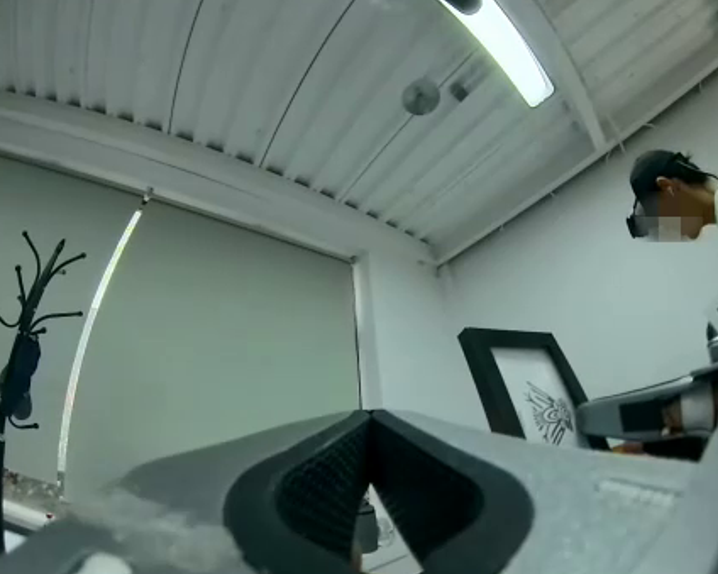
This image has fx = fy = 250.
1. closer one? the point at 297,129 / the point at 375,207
The point at 297,129.
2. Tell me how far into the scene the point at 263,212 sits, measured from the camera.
~1.84 meters.
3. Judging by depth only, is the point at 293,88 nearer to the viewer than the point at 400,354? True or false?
True.
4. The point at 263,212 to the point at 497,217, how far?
~1.99 meters.
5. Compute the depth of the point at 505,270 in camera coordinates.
~2.11 meters.
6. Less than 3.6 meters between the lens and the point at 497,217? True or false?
True.
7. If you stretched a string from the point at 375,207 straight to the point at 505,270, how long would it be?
~1.31 meters.
